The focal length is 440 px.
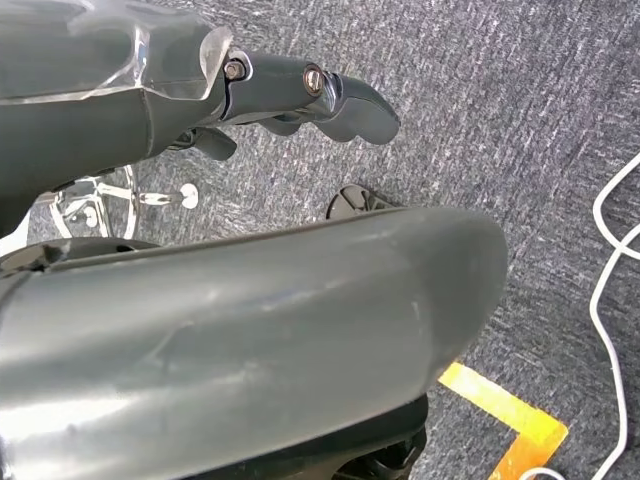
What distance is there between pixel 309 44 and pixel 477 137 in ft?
0.873

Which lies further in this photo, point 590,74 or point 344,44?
point 344,44

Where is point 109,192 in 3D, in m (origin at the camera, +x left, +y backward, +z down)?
(0.388, -0.767, -0.088)

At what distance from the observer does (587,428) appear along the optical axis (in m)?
0.548

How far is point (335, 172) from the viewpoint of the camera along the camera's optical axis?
2.080 ft

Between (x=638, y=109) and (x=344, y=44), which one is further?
(x=344, y=44)

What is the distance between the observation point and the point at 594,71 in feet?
1.581

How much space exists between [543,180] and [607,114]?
0.088m

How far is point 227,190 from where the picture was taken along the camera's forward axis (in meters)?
0.727

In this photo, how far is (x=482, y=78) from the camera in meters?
0.528

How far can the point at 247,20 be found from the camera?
652 mm

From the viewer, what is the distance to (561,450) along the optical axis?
1.857 feet

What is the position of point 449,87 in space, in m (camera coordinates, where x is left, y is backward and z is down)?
(-0.157, -0.546, -0.187)

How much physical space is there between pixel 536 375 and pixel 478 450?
14.2cm

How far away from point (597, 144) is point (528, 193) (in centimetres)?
8.2

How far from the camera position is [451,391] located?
613 mm

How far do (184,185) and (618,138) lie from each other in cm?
62.7

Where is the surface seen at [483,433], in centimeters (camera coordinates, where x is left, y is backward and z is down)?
(-22.1, -60.4, 26.4)

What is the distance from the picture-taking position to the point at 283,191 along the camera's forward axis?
679mm

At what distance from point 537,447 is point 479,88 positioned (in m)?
0.458
